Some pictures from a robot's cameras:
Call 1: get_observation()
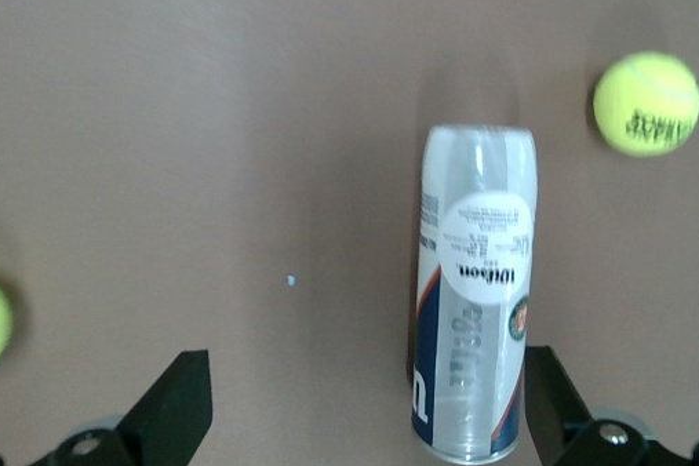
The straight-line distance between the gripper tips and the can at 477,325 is 18.0 centimetres.
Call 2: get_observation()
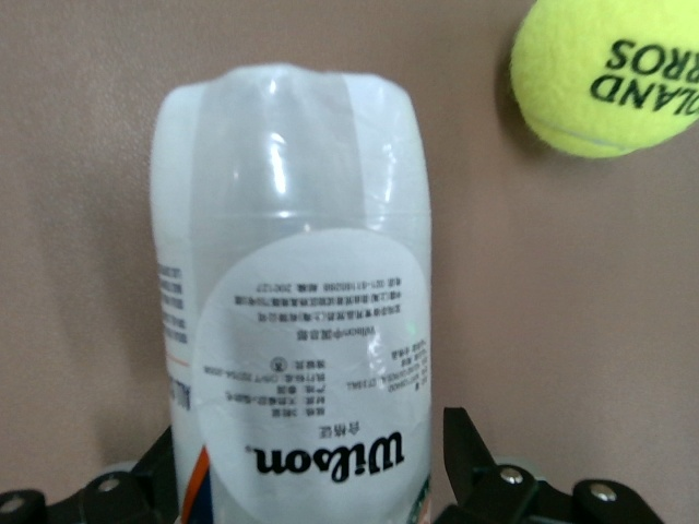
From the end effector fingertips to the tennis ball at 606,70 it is 15.2 centimetres.
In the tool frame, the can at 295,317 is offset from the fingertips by 0.2 centimetres left, 5.6 centimetres up and 6.6 centimetres back.
